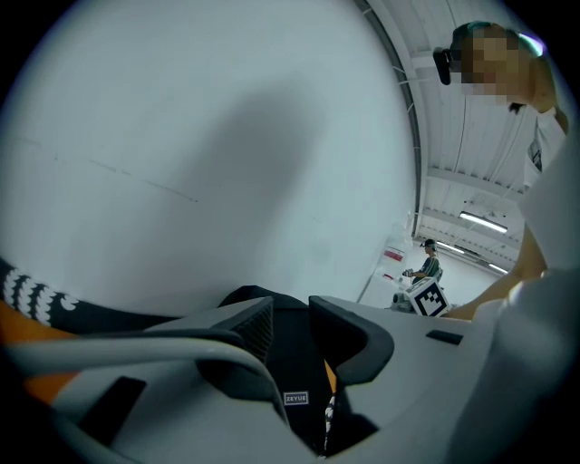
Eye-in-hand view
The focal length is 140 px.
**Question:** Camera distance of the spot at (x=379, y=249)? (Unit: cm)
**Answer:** I'd say 114.4 cm.

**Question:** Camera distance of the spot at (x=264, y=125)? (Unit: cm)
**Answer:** I'd say 26.3 cm.

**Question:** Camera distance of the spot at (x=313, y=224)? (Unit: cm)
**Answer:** I'd say 45.4 cm.

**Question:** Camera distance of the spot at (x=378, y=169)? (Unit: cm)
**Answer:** I'd say 68.4 cm.

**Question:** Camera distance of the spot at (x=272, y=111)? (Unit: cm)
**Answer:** I'd say 26.1 cm.

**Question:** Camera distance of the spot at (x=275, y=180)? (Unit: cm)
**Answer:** I'd say 32.4 cm.

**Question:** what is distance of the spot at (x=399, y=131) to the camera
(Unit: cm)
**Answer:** The spot at (x=399, y=131) sits about 83.4 cm away.

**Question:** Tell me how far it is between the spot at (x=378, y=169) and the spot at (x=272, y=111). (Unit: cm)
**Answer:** roughly 70.3 cm

